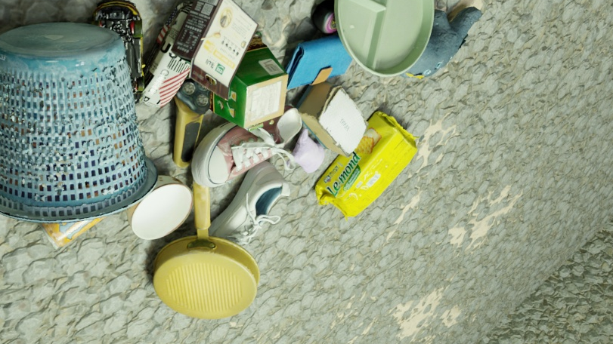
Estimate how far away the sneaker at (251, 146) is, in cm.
115.9
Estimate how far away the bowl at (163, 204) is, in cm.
114.0
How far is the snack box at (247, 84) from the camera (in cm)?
108.5
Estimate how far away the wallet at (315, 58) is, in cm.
119.3
